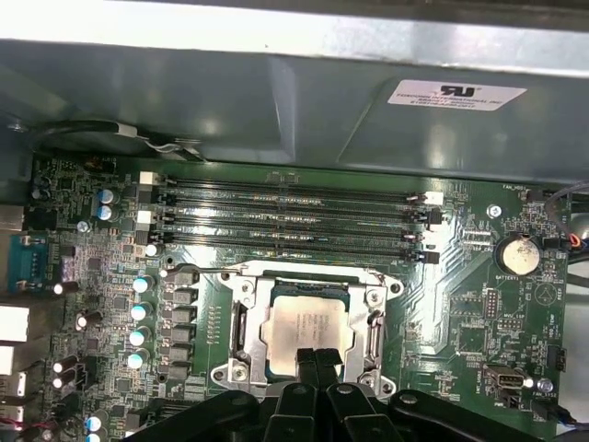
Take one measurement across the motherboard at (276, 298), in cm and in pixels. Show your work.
True span: about 28.2 cm
Endpoints: (50, 298), (562, 298)
Apparent span = 562 - 50 = 512 px
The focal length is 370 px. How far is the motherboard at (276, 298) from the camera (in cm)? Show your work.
Depth = focal length * true span / apparent span = 370 * 28.2 / 512 = 20.4 cm
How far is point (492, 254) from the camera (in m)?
0.202
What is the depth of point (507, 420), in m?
0.202
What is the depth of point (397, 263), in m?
0.203
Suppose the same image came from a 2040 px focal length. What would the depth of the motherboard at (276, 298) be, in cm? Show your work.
Depth = focal length * true span / apparent span = 2040 * 28.2 / 512 = 112.4 cm
